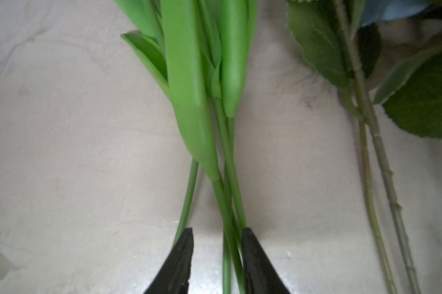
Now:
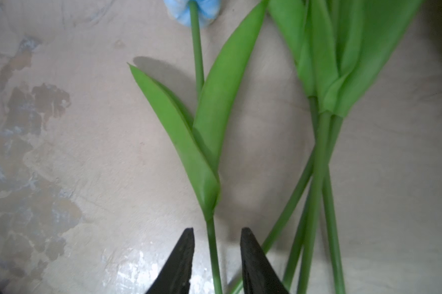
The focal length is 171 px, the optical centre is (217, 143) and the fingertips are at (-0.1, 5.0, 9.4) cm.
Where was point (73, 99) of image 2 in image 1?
out of view
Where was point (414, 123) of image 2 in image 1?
[282, 112]
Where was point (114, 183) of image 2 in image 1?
[37, 224]
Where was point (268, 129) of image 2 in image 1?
[168, 142]
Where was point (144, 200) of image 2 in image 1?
[67, 234]
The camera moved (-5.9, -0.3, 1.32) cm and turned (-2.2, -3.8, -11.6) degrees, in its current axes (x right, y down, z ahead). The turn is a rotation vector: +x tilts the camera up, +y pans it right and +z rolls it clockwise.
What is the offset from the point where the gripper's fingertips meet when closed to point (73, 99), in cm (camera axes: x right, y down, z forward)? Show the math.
Same point in image 1: out of view, so can't triangulate
Estimated depth ≈ 13.3 cm
Right of the camera ≈ -11.3 cm
Down from the camera ≈ -3.3 cm
From the fingertips = (right, down, depth) - fingertips = (-11.3, -3.3, 13.3) - (-0.1, 5.0, 9.4) = (-11.2, -8.3, 3.9) cm
Would closing now pinch that exact spot? no
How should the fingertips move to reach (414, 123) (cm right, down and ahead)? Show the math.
Same point in image 1: (282, 112)
Lens distortion: small
Corrected for the turn = (282, 112) rotated by (2.2, 3.8, 11.6) degrees = (302, 120)
Disparity in x = 302 - 414 = -112 px
Pixels from centre = 302 - 217 = 85 px
Depth = (focal length * move right - pixels from centre * move ahead) / disparity = (171 * (-5.9) - 85 * 1.32) / (-112) = (-1008.9 - 112.2) / (-112) = -1121.1 / (-112) = 10.0 cm
Right of the camera = (x - centre x) * depth / focal length = (414 - 217) * 10.0 / 171 = 11.5 cm
Down from the camera = (y - centre y) * depth / focal length = (123 - 143) * 10.0 / 171 = -1.2 cm
From the fingertips = (right, down, depth) - fingertips = (11.5, -1.2, 10.0) - (-0.1, 5.0, 9.4) = (11.6, -6.2, 0.6) cm
Would closing now pinch that exact spot? no
